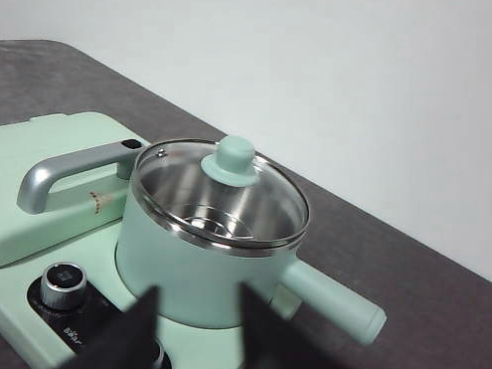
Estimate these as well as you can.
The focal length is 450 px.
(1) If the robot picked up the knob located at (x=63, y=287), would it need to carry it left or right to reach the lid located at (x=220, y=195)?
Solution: right
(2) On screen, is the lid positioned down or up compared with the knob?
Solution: up
